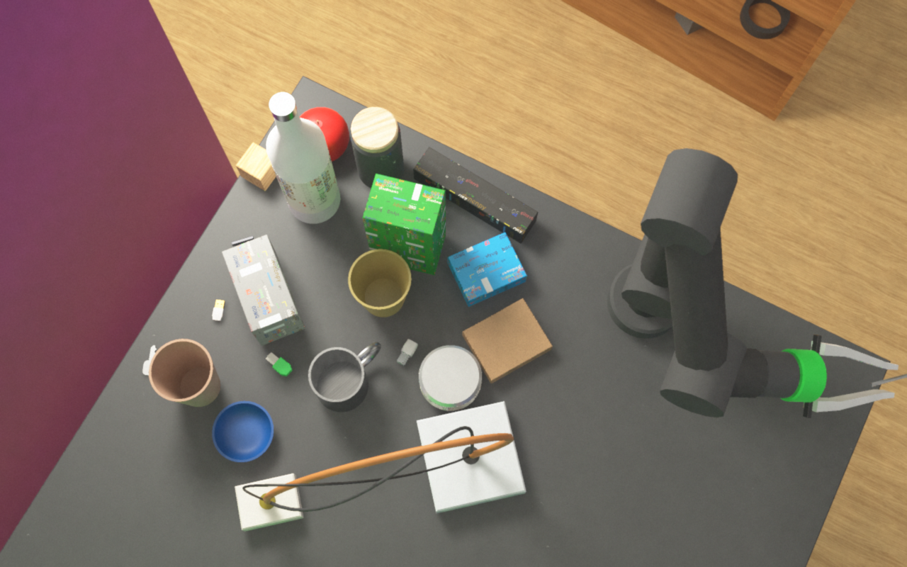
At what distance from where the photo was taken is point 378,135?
1.381 m

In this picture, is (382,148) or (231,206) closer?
(382,148)

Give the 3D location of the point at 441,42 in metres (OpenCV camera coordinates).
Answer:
(-0.028, -0.569, 2.458)

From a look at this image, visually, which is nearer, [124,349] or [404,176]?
[404,176]

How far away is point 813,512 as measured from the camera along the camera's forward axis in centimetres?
138.0

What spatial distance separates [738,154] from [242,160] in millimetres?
1312

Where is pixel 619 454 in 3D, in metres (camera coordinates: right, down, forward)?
(0.224, 0.230, 1.402)

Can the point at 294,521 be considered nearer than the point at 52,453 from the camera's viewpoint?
Yes

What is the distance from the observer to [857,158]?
2.374m

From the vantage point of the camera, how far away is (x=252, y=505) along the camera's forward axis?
135.5cm

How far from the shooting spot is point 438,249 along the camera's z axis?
4.705ft

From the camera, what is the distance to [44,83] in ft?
4.854

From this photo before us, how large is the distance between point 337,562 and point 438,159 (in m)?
0.570

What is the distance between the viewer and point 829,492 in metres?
1.388

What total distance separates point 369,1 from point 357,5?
0.031 metres

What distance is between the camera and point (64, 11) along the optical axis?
1443mm

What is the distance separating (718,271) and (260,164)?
0.675 metres
